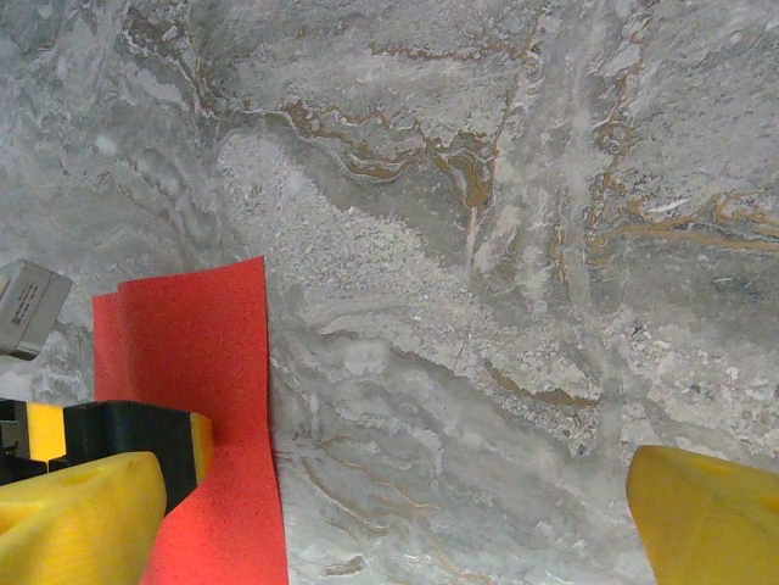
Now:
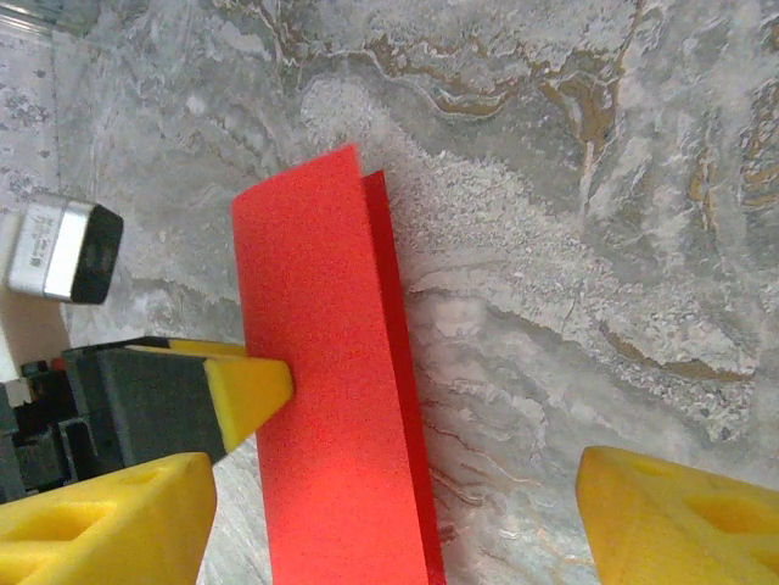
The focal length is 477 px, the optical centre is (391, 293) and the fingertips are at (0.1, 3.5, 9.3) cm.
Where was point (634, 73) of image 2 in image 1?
[506, 155]
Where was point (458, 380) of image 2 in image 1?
[365, 416]
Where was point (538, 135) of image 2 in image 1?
[432, 199]
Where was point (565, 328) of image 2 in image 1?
[456, 365]
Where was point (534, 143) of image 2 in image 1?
[429, 205]
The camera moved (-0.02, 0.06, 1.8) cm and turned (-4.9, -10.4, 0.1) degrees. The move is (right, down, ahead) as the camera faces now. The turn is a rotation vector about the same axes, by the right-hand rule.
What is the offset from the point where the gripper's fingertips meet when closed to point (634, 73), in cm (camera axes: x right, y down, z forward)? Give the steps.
Match in image 1: (506, 155)
Lens distortion: small, but there's too little parallax to triangulate reliably
Depth by eye: about 13.8 cm
Right of the camera = (x - centre x) * depth / focal length = (634 - 391) * 13.8 / 477 = 7.0 cm
Down from the camera = (y - centre y) * depth / focal length = (73 - 293) * 13.8 / 477 = -6.4 cm
From the fingertips = (right, down, depth) - fingertips = (7.0, -6.4, 13.8) - (0.1, 3.5, 9.3) = (6.9, -9.9, 4.5) cm
Is that point where the fingertips would close? no
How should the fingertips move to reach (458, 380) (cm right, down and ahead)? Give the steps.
Match in image 1: (365, 416)
Lens distortion: small
Without the rotation = (365, 416) rotated by (4.9, 10.4, -0.1) degrees = (452, 374)
Parallax in x = 452 - 458 = -6 px, too small to triangulate
Depth by eye: about 18.7 cm
Right of the camera = (x - centre x) * depth / focal length = (458 - 391) * 18.7 / 477 = 2.6 cm
Down from the camera = (y - centre y) * depth / focal length = (380 - 293) * 18.7 / 477 = 3.4 cm
From the fingertips = (right, down, depth) - fingertips = (2.6, 3.4, 18.7) - (0.1, 3.5, 9.3) = (2.5, -0.1, 9.4) cm
Is that point where the fingertips would close? no
